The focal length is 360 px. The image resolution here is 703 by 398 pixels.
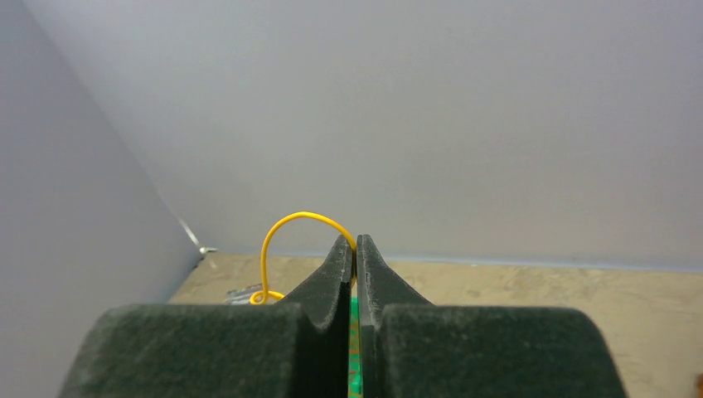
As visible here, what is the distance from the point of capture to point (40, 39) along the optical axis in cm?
67.3

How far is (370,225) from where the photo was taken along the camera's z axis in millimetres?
736

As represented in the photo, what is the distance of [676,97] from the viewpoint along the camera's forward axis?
0.43m

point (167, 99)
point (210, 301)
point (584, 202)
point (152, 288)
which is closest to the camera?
point (584, 202)

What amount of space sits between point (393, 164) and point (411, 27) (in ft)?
0.73

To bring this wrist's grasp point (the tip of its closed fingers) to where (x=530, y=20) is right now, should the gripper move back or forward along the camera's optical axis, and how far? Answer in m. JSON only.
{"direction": "forward", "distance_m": 0.273}

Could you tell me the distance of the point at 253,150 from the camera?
701 millimetres

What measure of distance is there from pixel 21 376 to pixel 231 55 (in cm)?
68.8

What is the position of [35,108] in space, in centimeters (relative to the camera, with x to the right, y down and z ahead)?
(-60.7, -18.2, 66.8)

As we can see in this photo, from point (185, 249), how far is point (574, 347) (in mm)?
1069

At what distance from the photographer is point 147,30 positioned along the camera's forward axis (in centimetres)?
59.9

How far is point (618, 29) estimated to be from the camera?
406 millimetres

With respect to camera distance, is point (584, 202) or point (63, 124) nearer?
point (584, 202)

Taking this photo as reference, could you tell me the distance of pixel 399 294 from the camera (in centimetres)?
8.4

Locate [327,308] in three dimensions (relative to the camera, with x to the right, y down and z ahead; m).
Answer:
(-0.007, 0.022, 0.075)

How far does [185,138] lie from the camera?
0.74 m

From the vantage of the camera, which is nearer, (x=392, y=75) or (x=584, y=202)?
(x=392, y=75)

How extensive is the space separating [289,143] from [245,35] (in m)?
0.19

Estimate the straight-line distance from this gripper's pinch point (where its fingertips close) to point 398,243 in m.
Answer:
0.61

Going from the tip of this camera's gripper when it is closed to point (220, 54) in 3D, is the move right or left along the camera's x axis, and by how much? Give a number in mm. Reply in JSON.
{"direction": "left", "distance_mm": 222}

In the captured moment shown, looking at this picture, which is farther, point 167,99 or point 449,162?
point 167,99

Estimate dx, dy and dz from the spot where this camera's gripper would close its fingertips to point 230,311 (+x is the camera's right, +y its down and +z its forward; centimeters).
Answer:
(-1.0, -0.5, -11.6)

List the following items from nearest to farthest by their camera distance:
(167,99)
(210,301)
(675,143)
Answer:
(675,143) < (167,99) < (210,301)

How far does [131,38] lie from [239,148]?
256mm

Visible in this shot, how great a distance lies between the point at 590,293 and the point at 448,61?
44.0cm

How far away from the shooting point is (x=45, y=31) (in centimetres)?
67.6

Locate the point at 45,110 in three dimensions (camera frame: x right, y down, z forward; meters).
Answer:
(-0.599, -0.180, 0.681)
